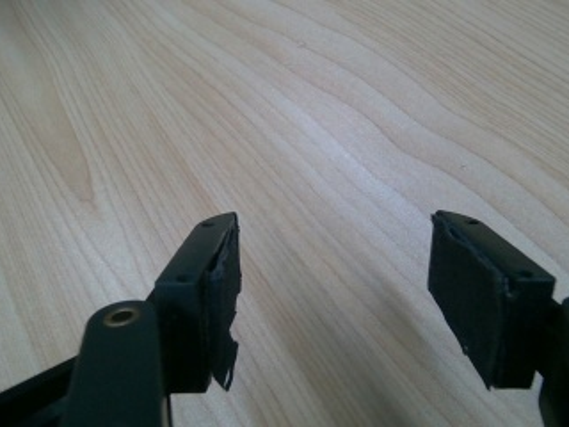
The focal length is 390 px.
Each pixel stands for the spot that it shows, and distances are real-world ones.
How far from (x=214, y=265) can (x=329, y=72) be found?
0.119 m

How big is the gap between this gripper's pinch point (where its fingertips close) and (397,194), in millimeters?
41

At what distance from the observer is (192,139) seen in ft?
0.526

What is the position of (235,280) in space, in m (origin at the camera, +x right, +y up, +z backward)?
(-0.011, -0.015, -0.090)

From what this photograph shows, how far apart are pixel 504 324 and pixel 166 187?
0.405 feet

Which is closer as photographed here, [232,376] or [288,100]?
[232,376]

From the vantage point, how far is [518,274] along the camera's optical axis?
0.217 ft

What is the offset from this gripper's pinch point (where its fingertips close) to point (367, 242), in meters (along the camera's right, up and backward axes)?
(0.014, -0.002, -0.020)

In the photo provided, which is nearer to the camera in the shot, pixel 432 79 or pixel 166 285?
pixel 166 285

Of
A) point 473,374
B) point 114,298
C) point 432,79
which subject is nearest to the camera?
point 473,374

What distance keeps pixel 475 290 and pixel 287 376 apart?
0.065 metres

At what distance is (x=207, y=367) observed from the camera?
72 millimetres

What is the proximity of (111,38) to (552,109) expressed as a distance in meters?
0.201

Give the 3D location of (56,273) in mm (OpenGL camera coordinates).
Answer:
(-82, -21, -142)

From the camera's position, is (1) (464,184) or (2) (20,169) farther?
(2) (20,169)

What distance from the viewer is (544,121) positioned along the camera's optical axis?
0.470 feet

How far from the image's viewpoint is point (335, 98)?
0.160 m

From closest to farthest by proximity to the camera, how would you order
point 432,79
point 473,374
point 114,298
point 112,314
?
point 112,314 → point 473,374 → point 114,298 → point 432,79

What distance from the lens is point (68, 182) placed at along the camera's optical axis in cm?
15.9

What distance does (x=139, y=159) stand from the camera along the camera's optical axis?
159mm

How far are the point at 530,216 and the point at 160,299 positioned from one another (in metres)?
0.123

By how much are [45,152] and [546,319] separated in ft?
0.605

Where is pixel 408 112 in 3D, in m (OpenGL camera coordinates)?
(0.050, 0.041, -0.153)

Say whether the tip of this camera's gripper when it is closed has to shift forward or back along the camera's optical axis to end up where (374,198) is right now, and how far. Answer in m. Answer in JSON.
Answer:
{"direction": "forward", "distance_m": 0.027}

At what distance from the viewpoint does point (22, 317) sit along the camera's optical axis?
136 mm

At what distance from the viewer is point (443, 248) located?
0.290 ft

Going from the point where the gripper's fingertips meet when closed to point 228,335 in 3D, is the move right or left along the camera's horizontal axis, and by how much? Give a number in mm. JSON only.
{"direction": "left", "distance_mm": 26}
